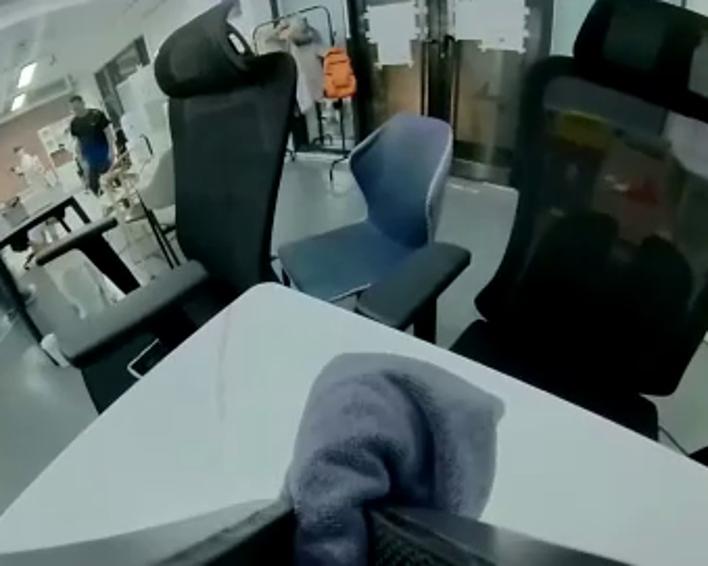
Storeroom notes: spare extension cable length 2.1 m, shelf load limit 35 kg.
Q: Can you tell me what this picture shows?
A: A gripper holds a grey-purple cloth over a white table, with office chairs around it and people in the background of a bright indoor room.
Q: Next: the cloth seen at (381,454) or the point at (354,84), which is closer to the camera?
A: the cloth seen at (381,454)
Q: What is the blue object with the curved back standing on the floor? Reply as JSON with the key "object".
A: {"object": "chair"}
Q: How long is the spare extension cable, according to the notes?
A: 2.1 m
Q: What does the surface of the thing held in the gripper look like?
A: It has a soft, fuzzy, towel-like texture with folds in it.
